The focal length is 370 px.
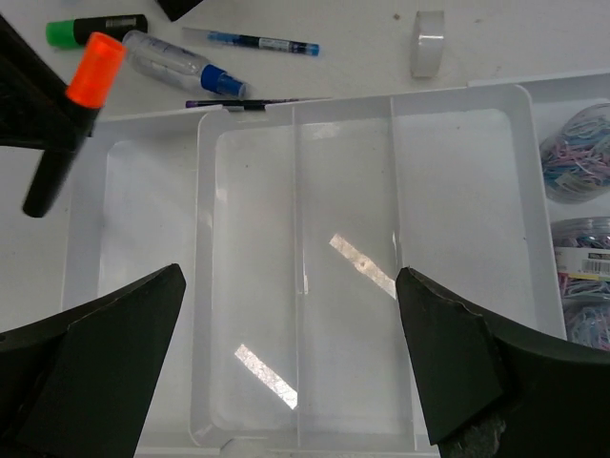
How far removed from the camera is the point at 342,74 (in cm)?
34.7

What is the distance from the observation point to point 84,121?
18.1cm

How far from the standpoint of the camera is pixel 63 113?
174 mm

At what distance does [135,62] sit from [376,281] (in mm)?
311

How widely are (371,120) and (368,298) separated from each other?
0.510ft

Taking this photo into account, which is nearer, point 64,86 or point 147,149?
point 64,86

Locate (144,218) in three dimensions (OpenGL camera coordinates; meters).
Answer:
(-0.149, 0.015, -0.345)

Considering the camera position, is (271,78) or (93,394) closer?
(93,394)

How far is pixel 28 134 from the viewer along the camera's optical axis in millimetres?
170

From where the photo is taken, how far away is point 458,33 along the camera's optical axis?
1.110ft

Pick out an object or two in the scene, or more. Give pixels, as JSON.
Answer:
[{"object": "tray", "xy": [362, 95]}]

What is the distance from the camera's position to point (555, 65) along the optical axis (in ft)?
1.052

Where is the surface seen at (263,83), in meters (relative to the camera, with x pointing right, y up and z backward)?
(-0.040, 0.145, -0.357)

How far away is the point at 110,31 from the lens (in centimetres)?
37.8

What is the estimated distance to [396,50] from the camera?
34.4cm

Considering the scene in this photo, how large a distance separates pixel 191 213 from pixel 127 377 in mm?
248

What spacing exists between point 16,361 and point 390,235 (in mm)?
274

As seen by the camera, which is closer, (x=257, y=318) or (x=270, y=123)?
(x=257, y=318)
